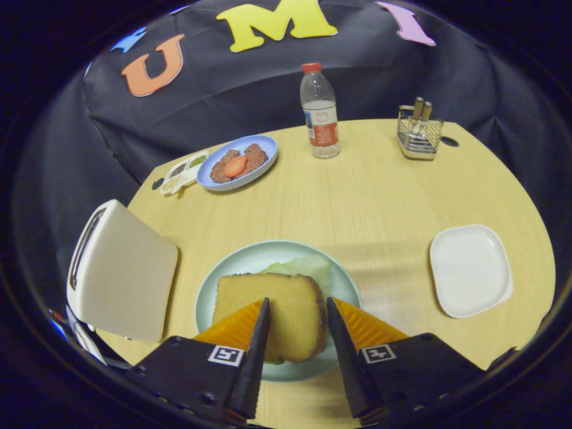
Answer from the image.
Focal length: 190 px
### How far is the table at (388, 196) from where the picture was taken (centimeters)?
28.4 centimeters.

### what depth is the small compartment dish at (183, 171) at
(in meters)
0.490 meters.

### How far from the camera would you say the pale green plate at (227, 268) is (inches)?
9.8 inches.

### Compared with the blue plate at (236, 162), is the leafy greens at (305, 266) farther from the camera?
Nope.

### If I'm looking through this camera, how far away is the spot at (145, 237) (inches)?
8.9 inches.

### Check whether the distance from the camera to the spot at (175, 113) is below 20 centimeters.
Nope.

